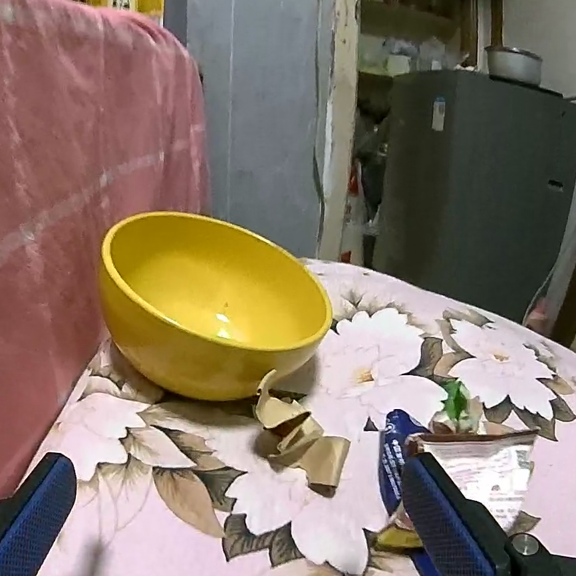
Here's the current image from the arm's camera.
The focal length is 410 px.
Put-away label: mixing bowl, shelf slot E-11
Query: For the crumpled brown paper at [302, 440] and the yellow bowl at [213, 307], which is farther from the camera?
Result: The yellow bowl
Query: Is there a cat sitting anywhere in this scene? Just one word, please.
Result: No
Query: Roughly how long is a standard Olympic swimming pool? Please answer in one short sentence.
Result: An Olympic swimming pool is 50 metres long.
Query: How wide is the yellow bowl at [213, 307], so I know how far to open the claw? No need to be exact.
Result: 12 cm
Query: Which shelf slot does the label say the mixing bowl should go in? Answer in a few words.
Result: Shelf slot E-11
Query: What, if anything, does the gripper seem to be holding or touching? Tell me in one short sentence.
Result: It doesn't seem to be holding anything, though some crinkled wrappers are right by its right finger.
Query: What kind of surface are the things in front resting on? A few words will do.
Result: A pink cloth with a floral pattern
